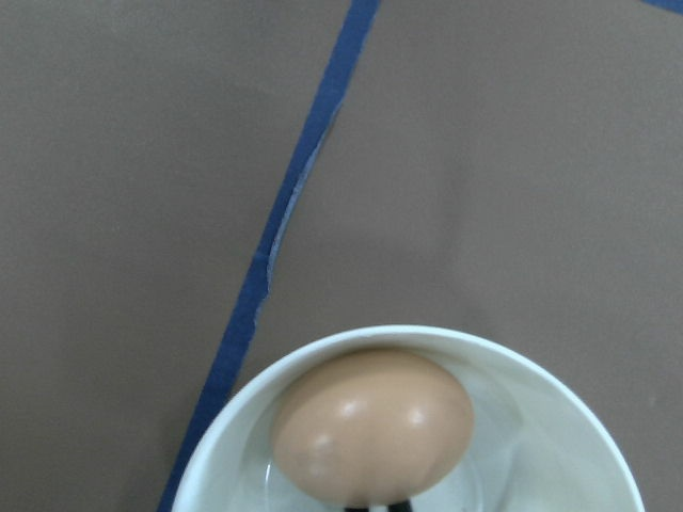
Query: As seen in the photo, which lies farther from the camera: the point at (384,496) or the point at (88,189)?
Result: The point at (88,189)
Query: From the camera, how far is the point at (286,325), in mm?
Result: 176 millimeters
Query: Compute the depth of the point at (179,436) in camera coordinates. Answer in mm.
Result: 174 millimeters
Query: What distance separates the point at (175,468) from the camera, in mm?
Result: 174 millimeters
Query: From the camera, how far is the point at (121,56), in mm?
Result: 184 millimeters
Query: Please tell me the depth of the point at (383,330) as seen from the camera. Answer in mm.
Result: 126 millimeters
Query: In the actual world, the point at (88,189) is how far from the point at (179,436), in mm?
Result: 95 millimeters
